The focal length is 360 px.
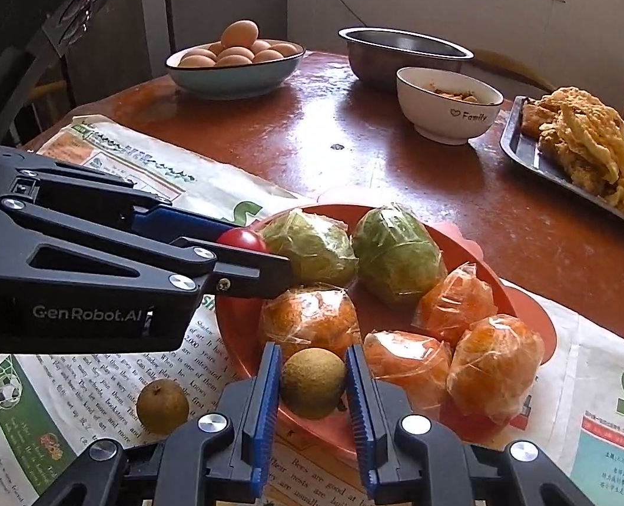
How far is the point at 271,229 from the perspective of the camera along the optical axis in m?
0.17

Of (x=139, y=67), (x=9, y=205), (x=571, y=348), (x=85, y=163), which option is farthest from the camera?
(x=139, y=67)

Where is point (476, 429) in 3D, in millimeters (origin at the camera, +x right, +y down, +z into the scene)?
(62, 66, 114)

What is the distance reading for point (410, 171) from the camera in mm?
299

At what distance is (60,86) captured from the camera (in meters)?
0.83

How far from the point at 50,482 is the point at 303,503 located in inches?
4.68

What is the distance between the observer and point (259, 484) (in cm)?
6.6

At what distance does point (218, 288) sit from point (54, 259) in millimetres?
60

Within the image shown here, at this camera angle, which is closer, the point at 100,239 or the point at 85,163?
the point at 100,239

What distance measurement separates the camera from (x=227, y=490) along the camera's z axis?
0.07 metres

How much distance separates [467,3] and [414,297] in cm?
114.5

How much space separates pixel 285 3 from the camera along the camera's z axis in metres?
1.04

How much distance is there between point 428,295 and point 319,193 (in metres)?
0.14

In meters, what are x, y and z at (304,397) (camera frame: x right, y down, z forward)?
(-0.003, 0.047, 0.111)

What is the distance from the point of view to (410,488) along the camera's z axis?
0.212ft

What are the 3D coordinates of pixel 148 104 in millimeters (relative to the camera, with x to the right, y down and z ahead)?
(-218, -200, 419)

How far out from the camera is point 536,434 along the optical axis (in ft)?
0.44

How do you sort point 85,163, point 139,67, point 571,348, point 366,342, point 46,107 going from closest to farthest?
point 366,342
point 571,348
point 85,163
point 139,67
point 46,107

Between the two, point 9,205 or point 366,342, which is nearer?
point 9,205

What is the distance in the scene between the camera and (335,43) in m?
1.11

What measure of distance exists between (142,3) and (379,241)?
0.81m

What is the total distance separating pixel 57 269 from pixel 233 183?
8.00 inches
